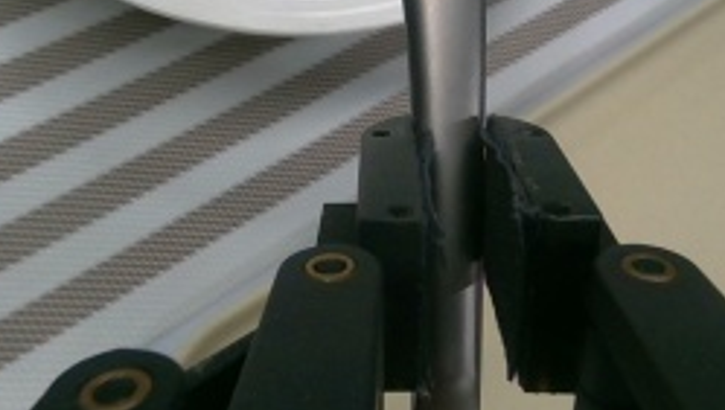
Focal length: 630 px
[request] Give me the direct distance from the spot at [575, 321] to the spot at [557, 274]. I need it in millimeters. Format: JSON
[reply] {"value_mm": 7}
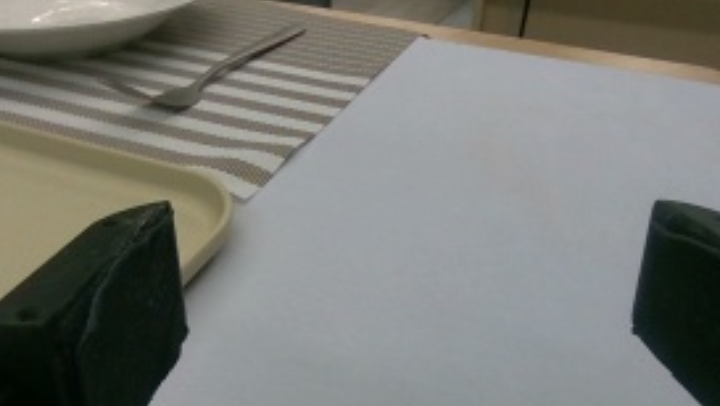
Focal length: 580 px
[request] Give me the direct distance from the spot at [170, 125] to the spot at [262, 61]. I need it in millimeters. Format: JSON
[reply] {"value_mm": 103}
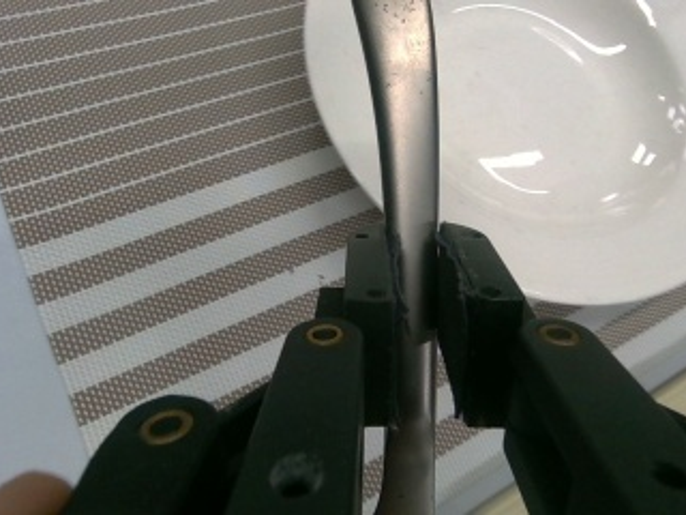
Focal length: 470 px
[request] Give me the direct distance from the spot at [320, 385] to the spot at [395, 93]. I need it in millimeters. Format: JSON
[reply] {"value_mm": 63}
